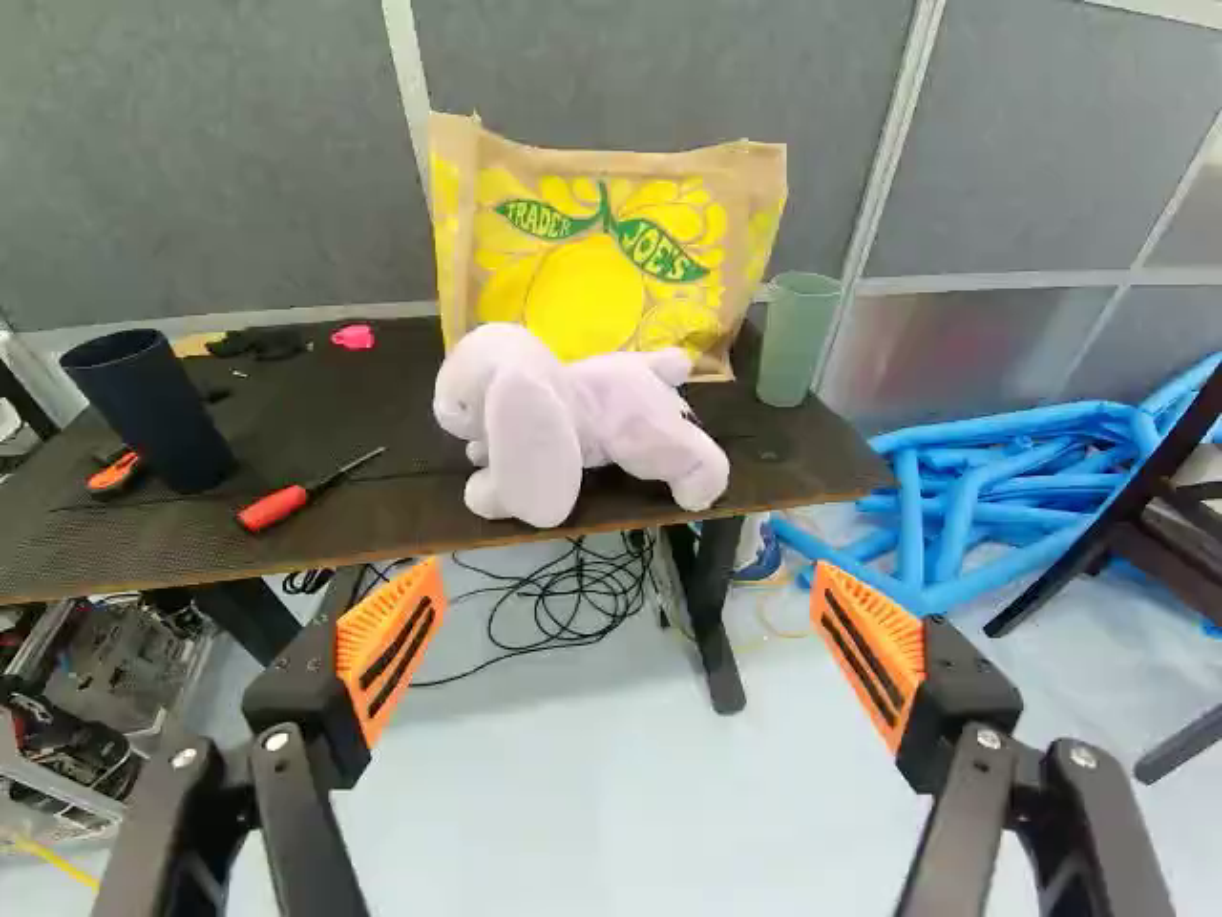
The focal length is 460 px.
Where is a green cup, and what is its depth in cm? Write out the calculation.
Pixel: (797, 337)
Edges: (789, 406), (808, 274)
Size in the image = sqrt((808 - 789)**2 + (406 - 274)**2) = 133 px
Real size ~ 18.0 cm
Depth = focal length * real size / size in the image = 460 * 18.0 / 133 = 62.3 cm
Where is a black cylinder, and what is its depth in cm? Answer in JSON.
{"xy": [149, 407], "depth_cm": 45.8}
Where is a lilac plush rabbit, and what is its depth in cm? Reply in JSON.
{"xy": [573, 430], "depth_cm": 43.4}
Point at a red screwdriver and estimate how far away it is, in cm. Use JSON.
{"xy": [287, 503], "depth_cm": 49.6}
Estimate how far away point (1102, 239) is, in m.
1.061
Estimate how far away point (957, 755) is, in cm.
10.0
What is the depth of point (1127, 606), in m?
1.164
